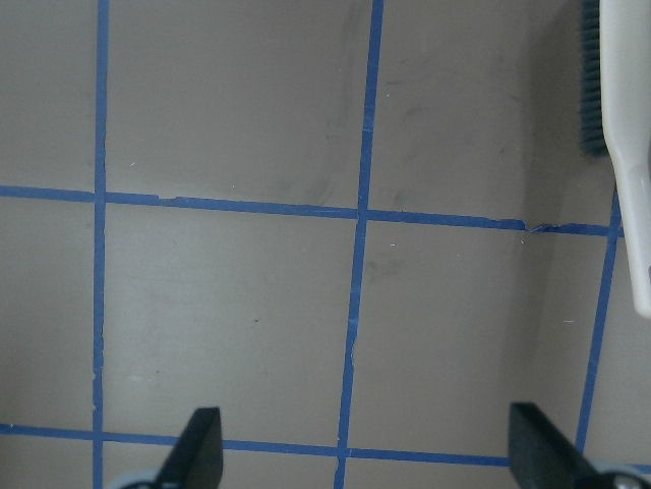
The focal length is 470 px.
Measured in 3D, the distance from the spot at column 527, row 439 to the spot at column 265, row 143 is 14 in.
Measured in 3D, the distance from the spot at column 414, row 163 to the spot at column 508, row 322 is 7 in.
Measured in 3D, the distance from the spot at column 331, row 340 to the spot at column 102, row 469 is 11 in.
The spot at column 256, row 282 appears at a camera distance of 18 in.
